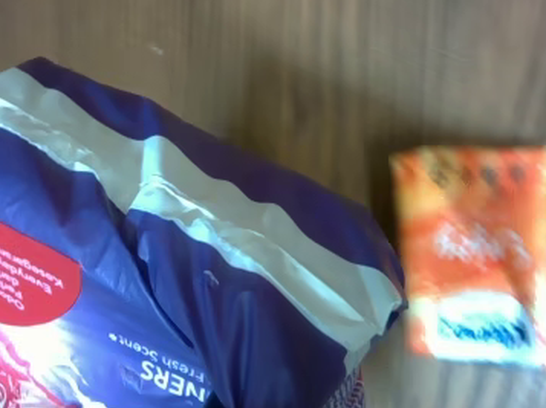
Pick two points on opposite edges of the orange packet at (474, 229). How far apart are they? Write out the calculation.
Physical size ≈ 8.1 cm
Endpoints: (474, 147), (474, 361)
Size in the image = 361 - 147 = 214 px
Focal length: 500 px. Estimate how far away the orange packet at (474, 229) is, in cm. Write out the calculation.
Distance from the camera = focal length × physical size / size in the image = 500 × 8.1 / 214 = 18.9 cm
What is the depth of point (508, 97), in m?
0.182
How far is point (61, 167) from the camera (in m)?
0.106
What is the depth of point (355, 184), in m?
0.211
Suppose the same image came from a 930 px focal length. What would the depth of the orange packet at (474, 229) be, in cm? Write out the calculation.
Distance from the camera = focal length × physical size / size in the image = 930 × 8.1 / 214 = 35.2 cm
